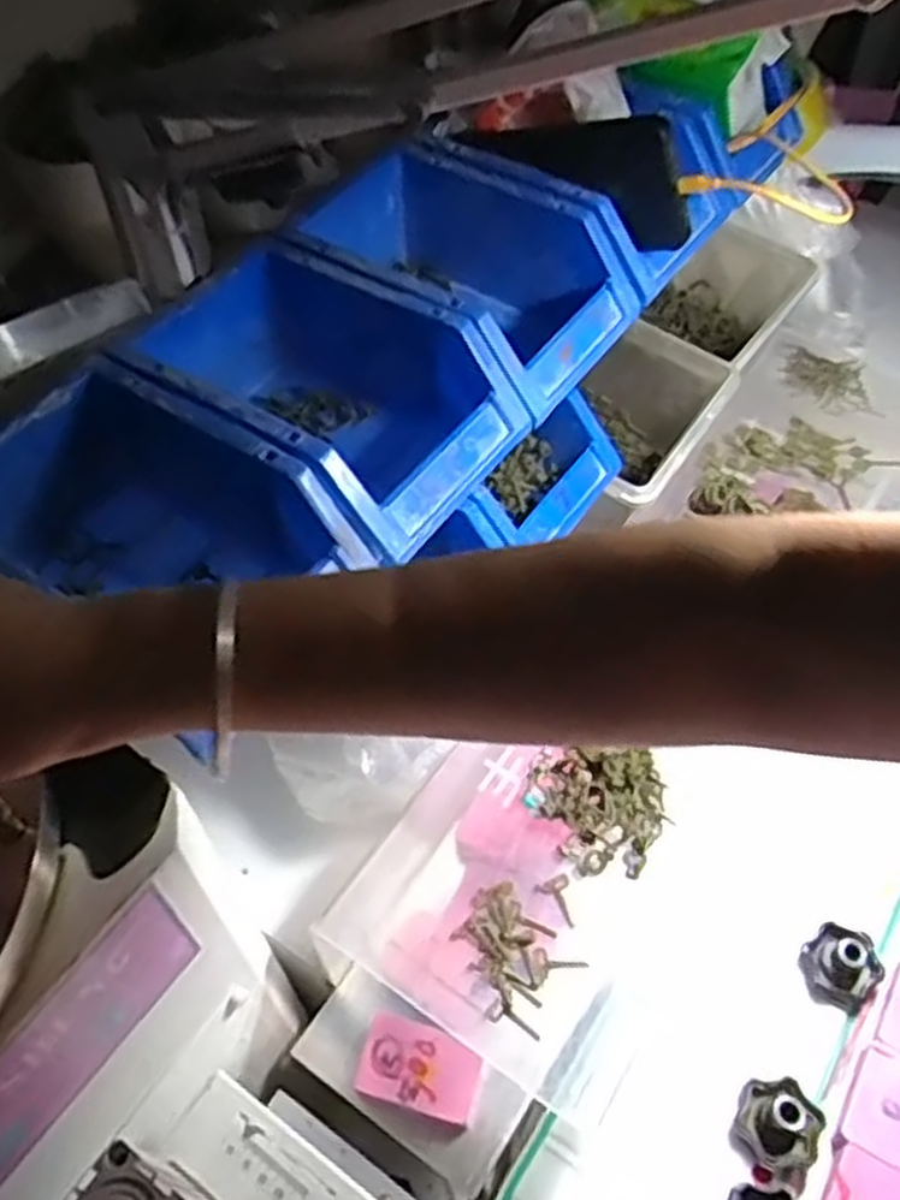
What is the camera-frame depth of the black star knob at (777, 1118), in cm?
51.5
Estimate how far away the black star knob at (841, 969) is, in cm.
56.5
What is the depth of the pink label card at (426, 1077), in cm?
54.4
